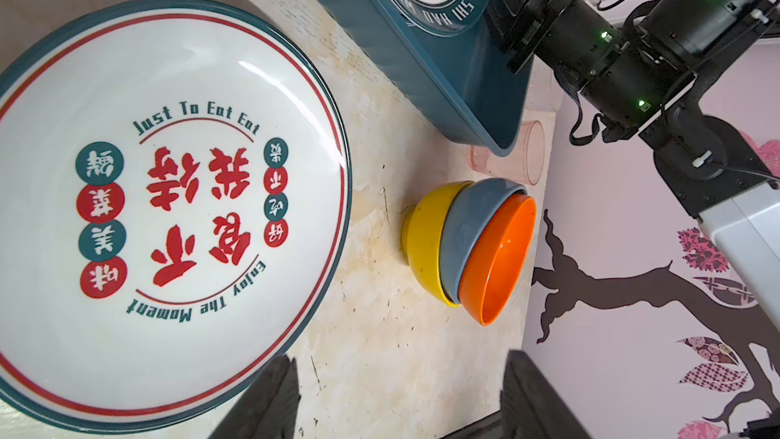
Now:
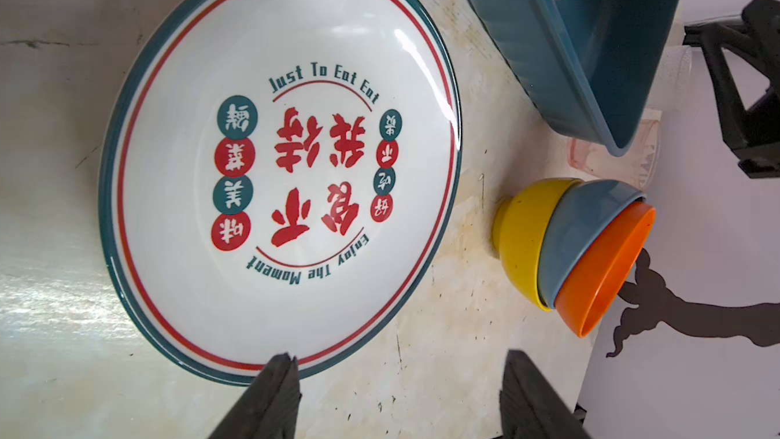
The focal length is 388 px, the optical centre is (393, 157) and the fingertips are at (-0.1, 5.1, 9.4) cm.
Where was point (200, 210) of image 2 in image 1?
[64, 260]
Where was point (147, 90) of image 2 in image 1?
out of view
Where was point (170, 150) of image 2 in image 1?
[20, 204]
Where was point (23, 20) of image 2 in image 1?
out of view
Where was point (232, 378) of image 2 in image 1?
[124, 427]
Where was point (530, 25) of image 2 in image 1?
[398, 48]
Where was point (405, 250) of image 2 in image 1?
[305, 270]
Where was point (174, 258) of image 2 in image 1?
[35, 314]
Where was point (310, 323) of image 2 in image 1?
[207, 358]
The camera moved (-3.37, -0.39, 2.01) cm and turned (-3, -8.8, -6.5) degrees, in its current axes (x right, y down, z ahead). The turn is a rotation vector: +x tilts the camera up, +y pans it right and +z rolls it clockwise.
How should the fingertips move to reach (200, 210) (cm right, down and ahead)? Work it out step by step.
Same point in image 1: (64, 260)
Lens distortion: small
Without the rotation = (64, 260) rotated by (3, 8.8, 6.5) degrees = (151, 199)
Disparity in x = 151 - 200 = -49 px
Pixels from centre = 151 - 393 = -242 px
Depth = (focal length * move right - pixels from centre * move ahead) / disparity = (388 * (-3.37) - (-242) * 2.01) / (-49) = (-1307.56 - (-486.42)) / (-49) = -821.14 / (-49) = 16.8 cm
Right of the camera = (x - centre x) * depth / focal length = (200 - 393) * 16.8 / 388 = -8.4 cm
Down from the camera = (y - centre y) * depth / focal length = (210 - 157) * 16.8 / 388 = 2.3 cm
Offset = (right, down, depth) - fingertips = (-8.4, 2.3, 16.8) - (-0.1, 5.1, 9.4) = (-8.3, -2.8, 7.4) cm
Between the fingers? no
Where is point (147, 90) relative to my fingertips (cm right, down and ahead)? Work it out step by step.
Same point in image 1: out of view, so can't triangulate
Estimated depth ~ 13.3 cm
Right of the camera ~ -8.5 cm
Down from the camera ~ -2.1 cm
Offset = (right, down, depth) - fingertips = (-8.5, -2.1, 13.3) - (-0.1, 5.1, 9.4) = (-8.4, -7.2, 3.9) cm
Between the fingers? no
